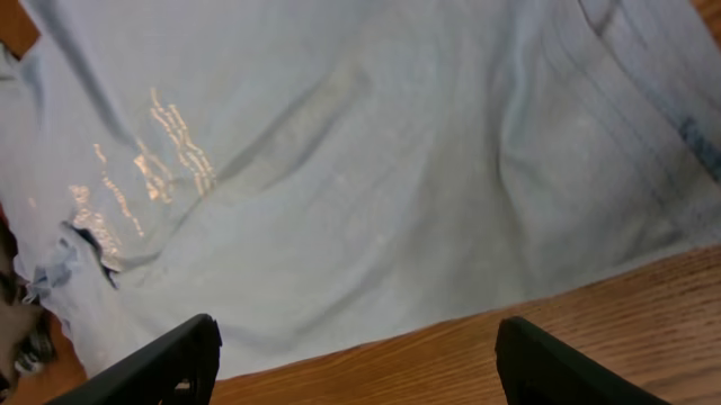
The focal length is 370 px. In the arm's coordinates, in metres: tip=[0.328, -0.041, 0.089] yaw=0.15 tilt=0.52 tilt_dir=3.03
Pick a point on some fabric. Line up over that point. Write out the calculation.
Fabric: pixel (349, 170)
Going straight down, the gripper lands at: (455, 221)
Gap right in the image ~ -0.060 m
Gap up in the image ~ 0.018 m
Image right, in the arm's axes = (cos(yaw), sin(yaw)) = (cos(0.15), sin(0.15)) = (0.989, 0.149)
Image up, in the arm's axes = (-sin(yaw), cos(yaw)) = (-0.149, 0.989)
Move = gap right * image right + gap up * image up = -0.060 * (0.989, 0.149) + 0.018 * (-0.149, 0.989) = (-0.062, 0.009) m
Goal = tip + move = (0.328, -0.041) + (-0.062, 0.009) = (0.266, -0.032) m
Length of the move = sqrt((-0.062)**2 + 0.009**2) = 0.063 m
Lined up before moving (within 0.02 m)? 0.063 >= 0.02, so no
